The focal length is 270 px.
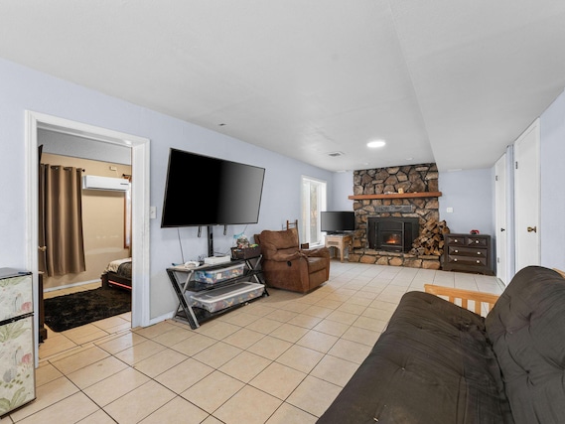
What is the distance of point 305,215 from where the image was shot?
6211 millimetres

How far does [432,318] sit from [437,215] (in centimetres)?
492

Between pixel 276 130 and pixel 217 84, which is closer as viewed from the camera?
pixel 217 84

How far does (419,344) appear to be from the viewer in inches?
54.4

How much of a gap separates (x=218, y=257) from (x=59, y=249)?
2932mm

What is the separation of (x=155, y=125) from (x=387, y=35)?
2.45m

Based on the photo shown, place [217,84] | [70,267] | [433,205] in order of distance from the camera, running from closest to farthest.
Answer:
[217,84] → [70,267] → [433,205]

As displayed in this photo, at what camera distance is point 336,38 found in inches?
65.2

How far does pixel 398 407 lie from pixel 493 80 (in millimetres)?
2109

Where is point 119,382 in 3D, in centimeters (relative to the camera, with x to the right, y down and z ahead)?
(-116, 122, 198)

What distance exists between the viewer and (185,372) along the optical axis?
2067 millimetres

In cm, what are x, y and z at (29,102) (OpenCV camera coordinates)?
(-195, -84, 217)

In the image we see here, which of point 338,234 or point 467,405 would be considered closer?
point 467,405

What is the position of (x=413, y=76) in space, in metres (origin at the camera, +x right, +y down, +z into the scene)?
(0.89, -0.92, 1.78)

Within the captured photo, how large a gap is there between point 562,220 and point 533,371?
1.55 metres

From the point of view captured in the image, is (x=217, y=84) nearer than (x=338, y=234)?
Yes

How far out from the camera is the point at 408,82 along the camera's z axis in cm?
219

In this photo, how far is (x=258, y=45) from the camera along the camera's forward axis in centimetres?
176

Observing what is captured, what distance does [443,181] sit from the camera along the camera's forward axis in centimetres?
582

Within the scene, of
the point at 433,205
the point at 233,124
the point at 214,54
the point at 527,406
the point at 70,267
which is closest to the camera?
the point at 527,406

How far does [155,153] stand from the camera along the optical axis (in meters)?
3.00

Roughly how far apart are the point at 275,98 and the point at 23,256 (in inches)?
94.8

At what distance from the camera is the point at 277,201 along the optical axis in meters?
4.90
